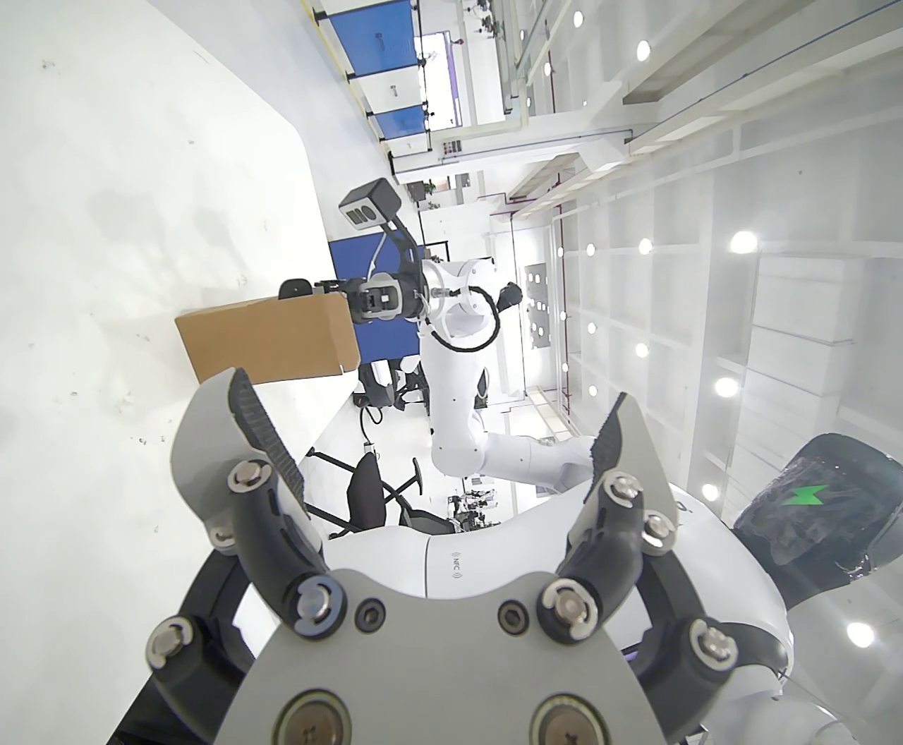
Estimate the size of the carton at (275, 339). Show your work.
Physical size ≈ 17.2 cm
Edges: (185, 349), (354, 331)
Apparent size = sqrt((354 - 185)^2 + (349 - 331)^2) = 170 px
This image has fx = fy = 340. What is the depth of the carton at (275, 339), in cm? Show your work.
Depth = focal length * physical size / apparent size = 340 * 17.2 / 170 = 34.4 cm
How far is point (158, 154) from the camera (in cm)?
32.5
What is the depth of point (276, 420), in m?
0.487
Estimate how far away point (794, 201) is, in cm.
337.2
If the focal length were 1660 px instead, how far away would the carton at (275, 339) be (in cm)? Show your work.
Depth = focal length * physical size / apparent size = 1660 * 17.2 / 170 = 168.0 cm
